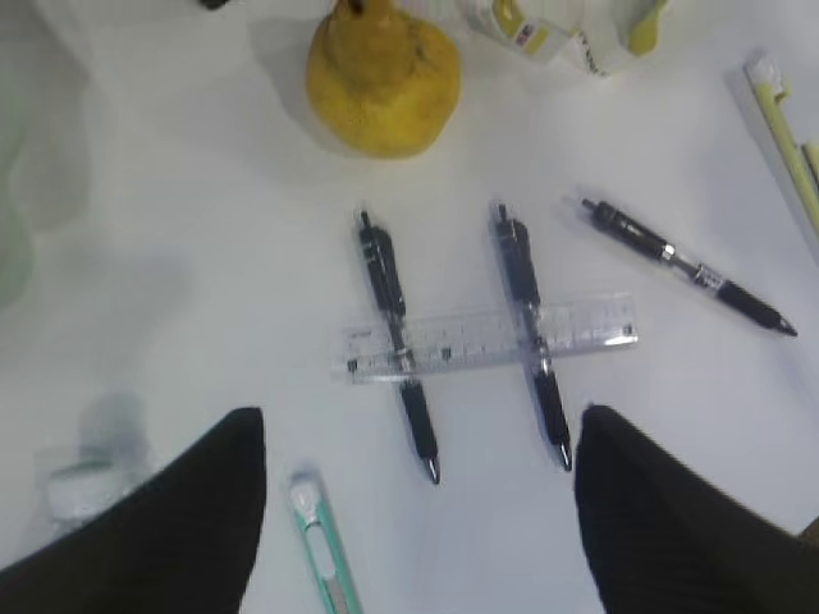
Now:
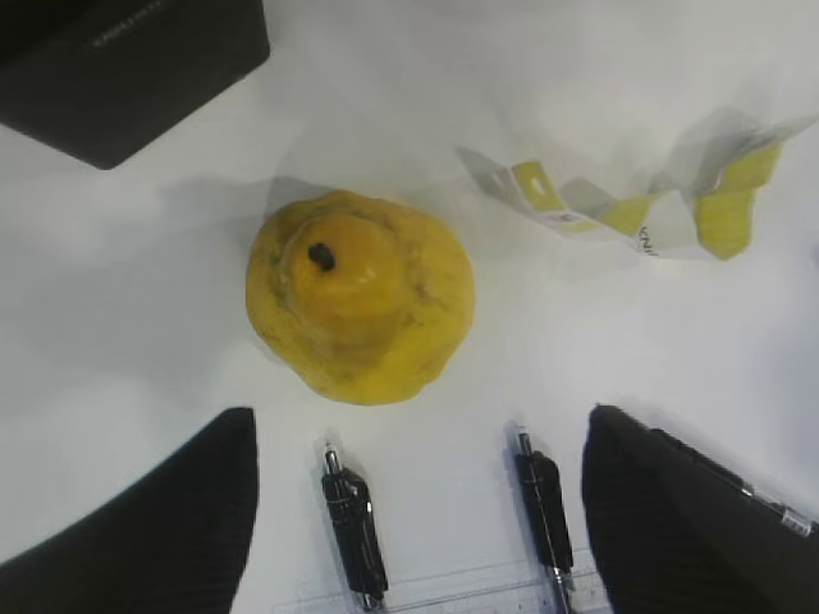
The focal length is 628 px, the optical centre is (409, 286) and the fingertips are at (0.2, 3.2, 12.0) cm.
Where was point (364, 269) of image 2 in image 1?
[382, 16]
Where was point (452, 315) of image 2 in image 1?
[442, 76]
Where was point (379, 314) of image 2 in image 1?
[392, 52]
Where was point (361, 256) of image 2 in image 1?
[380, 7]
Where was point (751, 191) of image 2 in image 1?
[659, 6]
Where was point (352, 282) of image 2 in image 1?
[374, 24]
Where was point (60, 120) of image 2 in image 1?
out of view
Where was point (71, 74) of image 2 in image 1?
out of view
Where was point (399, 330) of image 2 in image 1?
[405, 76]
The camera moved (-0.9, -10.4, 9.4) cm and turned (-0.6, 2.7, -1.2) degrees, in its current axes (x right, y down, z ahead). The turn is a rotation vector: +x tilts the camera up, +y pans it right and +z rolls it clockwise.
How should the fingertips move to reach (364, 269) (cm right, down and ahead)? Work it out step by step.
In image 1: (382, 16)
Lens distortion: small
Without the rotation = (382, 16) rotated by (0.6, -2.7, 1.2) degrees = (358, 7)
Disparity in y = 7 − 269 = -262 px
Pixels from centre = 7 − 286 = -279 px
Depth = (focal length × move down − pixels from centre × move ahead) ÷ disparity = (628 × (-10.4) − (-279) × 9.4) ÷ (-262) = (-6531.2 − (-2622.6)) ÷ (-262) = -3908.6 ÷ (-262) = 14.9 cm
Right of the camera = (x − centre x) × depth ÷ focal length = (364 − 409) × 14.9 ÷ 628 = -1.1 cm
Down from the camera = (y − centre y) × depth ÷ focal length = (269 − 286) × 14.9 ÷ 628 = -0.4 cm
From the fingertips = (right, down, depth) − fingertips = (-1.1, -0.4, 14.9) − (0.2, 3.2, 12.0) = (-1.3, -3.6, 2.9) cm
Between the fingers? no
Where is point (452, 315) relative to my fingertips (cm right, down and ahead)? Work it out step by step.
In image 1: (442, 76)
Lens distortion: small
Without the rotation = (442, 76) rotated by (0.6, -2.7, 1.2) degrees = (417, 69)
Disparity in y = 69 − 315 = -246 px
Pixels from centre = 69 − 286 = -217 px
Depth = (focal length × move down − pixels from centre × move ahead) ÷ disparity = (628 × (-10.4) − (-217) × 9.4) ÷ (-246) = (-6531.2 − (-2039.8)) ÷ (-246) = -4491.4 ÷ (-246) = 18.3 cm
Right of the camera = (x − centre x) × depth ÷ focal length = (452 − 409) × 18.3 ÷ 628 = 1.3 cm
Down from the camera = (y − centre y) × depth ÷ focal length = (315 − 286) × 18.3 ÷ 628 = 0.8 cm
From the fingertips = (right, down, depth) − fingertips = (1.3, 0.8, 18.3) − (0.2, 3.2, 12.0) = (1.1, -2.4, 6.3) cm
Between the fingers? no
